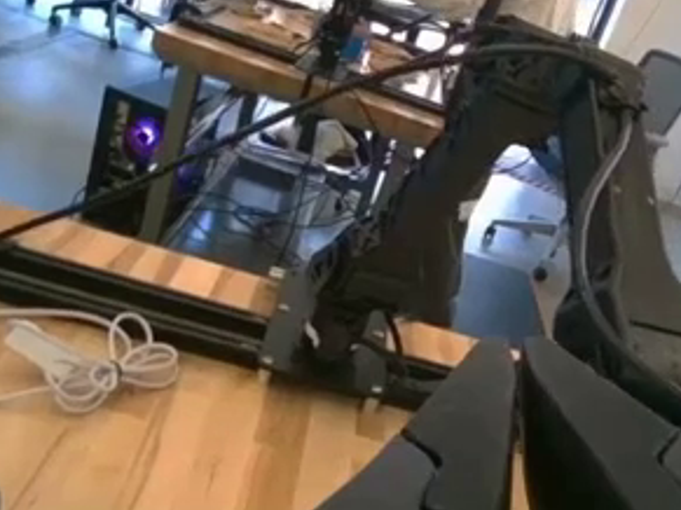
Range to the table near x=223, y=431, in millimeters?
about 654 millimeters
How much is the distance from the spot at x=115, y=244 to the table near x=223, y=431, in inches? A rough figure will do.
about 12 inches
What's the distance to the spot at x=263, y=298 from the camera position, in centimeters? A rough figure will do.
about 86 centimeters
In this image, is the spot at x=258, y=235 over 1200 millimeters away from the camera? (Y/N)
Y
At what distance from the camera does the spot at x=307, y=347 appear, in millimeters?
about 751 millimeters
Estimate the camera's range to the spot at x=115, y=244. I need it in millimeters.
about 877 millimeters
